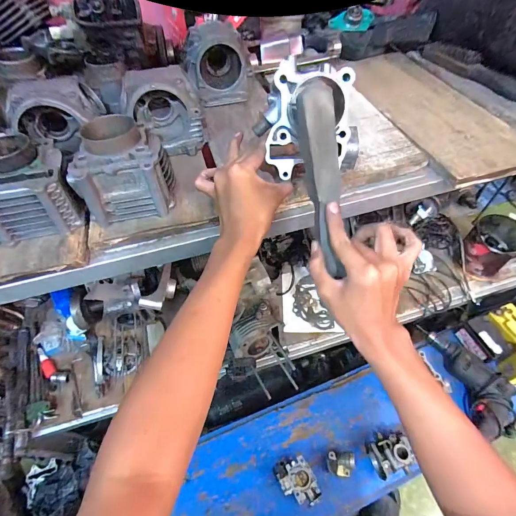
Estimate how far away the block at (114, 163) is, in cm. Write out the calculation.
Edge pixels: (120, 114), (120, 222)
Real size ≈ 13.9 cm
Apparent size = 222 - 114 = 108 px
Focal length ≈ 320 px
Depth = focal length * real size / apparent size = 320 * 13.9 / 108 = 41.2 cm
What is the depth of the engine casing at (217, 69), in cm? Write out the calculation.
Edge pixels: (217, 21), (217, 106)
Real size ≈ 15.7 cm
Apparent size = 106 - 21 = 85 px
Depth = focal length * real size / apparent size = 320 * 15.7 / 85 = 59.1 cm
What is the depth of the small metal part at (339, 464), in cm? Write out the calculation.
Edge pixels: (326, 463), (355, 463)
Real size ≈ 6.8 cm
Apparent size = 355 - 326 = 29 px
Depth = focal length * real size / apparent size = 320 * 6.8 / 29 = 75.0 cm
